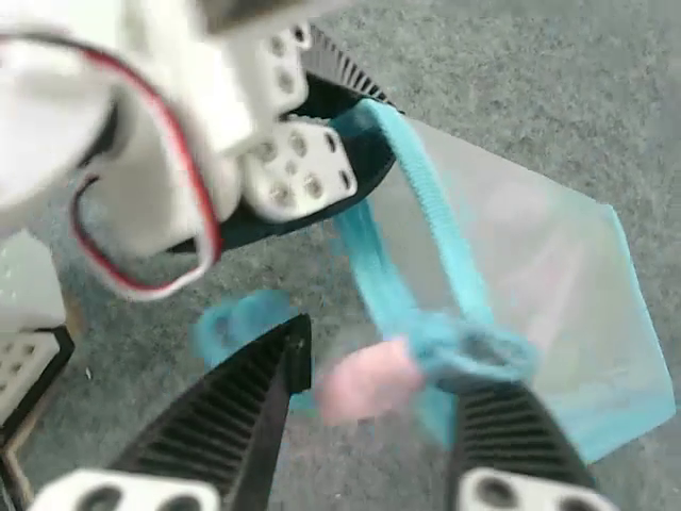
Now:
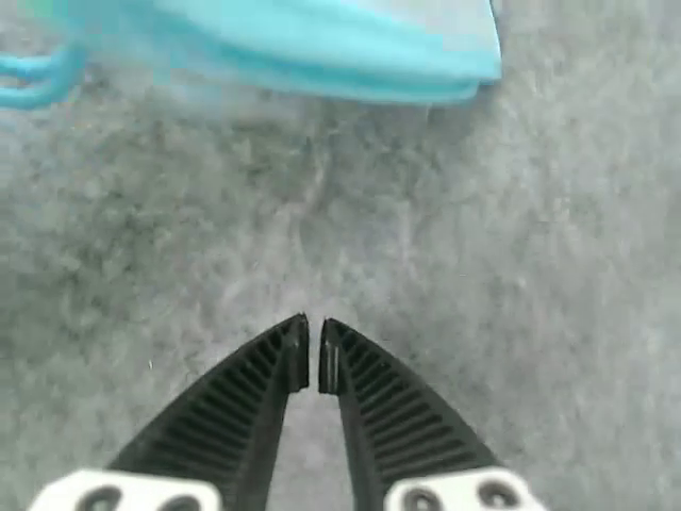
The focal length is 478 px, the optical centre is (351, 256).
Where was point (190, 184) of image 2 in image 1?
[319, 266]
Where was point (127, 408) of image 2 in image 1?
hidden
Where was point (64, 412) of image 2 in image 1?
hidden
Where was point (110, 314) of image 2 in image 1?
hidden
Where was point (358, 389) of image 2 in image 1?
on the gripper
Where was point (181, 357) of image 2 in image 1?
hidden
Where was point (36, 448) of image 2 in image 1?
hidden
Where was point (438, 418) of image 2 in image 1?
on the gripper
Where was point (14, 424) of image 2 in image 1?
hidden
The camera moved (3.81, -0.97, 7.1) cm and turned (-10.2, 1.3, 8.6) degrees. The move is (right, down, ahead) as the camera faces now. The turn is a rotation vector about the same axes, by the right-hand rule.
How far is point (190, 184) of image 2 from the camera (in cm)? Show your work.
In image 1: (319, 266)
Lens distortion: small
Without the rotation = (319, 266) rotated by (10.2, -1.3, -8.6) degrees = (303, 186)
Parallax in x = 303 - 190 = 113 px
Pixels from centre = 303 - 351 = -48 px
Depth = (focal length * move right - pixels from centre * move ahead) / parallax = (478 * 3.81 - (-48) * 7.1) / 113 = (1821.18 - (-340.8)) / 113 = 2161.98 / 113 = 19.1 cm
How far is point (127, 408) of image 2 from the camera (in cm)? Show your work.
In image 1: hidden, so can't triangulate
Estimated depth ≈ 18.8 cm
